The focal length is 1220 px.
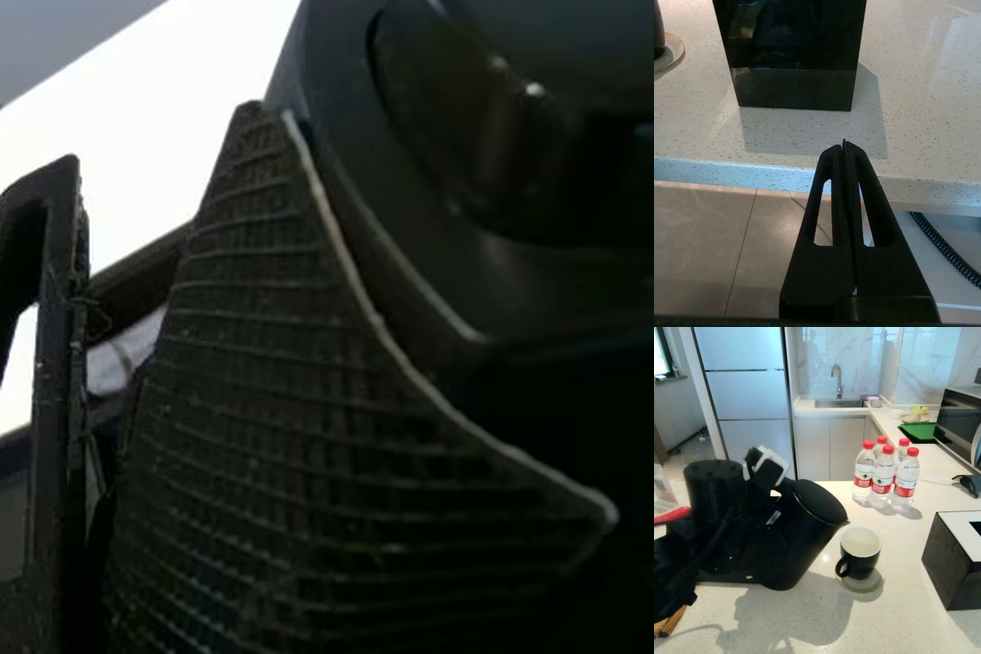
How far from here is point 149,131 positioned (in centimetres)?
51.8

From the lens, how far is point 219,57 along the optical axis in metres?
0.526

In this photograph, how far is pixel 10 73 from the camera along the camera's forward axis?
1926mm

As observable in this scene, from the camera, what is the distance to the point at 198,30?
0.543 metres

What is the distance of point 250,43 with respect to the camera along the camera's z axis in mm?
523
